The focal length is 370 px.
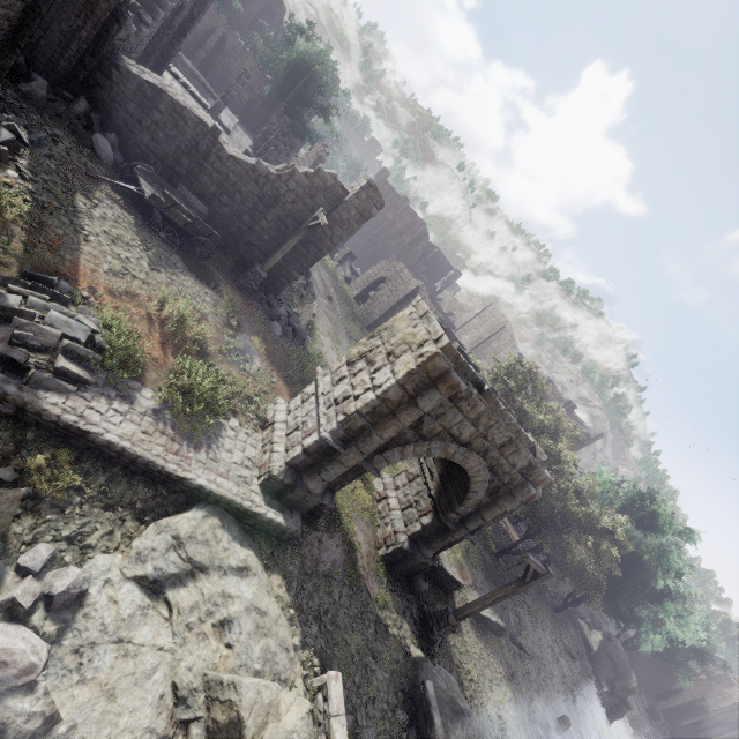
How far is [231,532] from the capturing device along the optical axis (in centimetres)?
845

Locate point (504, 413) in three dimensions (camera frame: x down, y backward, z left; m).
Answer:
(1.20, -9.95, -3.62)

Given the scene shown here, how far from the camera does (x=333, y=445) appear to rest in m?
9.23

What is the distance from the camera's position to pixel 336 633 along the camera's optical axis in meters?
9.33

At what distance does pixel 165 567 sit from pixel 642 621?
34016mm

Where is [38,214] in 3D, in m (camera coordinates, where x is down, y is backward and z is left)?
(-3.49, -8.30, 7.43)

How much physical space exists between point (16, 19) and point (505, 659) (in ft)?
93.4

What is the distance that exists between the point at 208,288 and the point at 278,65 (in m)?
37.7

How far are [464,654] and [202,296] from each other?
17.0 m

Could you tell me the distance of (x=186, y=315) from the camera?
10086 mm

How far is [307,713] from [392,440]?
5.70 m

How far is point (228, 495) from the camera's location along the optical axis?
27.7 feet

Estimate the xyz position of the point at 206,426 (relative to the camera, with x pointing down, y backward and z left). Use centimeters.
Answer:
(145, -939, 415)

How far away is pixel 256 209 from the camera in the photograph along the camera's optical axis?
15781mm

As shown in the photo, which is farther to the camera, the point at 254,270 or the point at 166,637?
the point at 254,270

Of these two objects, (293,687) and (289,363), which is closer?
(293,687)

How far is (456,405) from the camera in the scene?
945 centimetres

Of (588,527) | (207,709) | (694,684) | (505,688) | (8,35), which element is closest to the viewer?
(207,709)

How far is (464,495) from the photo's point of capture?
38.4 feet

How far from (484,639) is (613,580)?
60.5 feet

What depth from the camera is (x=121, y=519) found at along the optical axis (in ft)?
22.9

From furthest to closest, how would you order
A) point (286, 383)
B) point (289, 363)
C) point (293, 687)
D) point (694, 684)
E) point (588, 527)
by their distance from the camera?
point (694, 684) > point (588, 527) > point (289, 363) > point (286, 383) > point (293, 687)
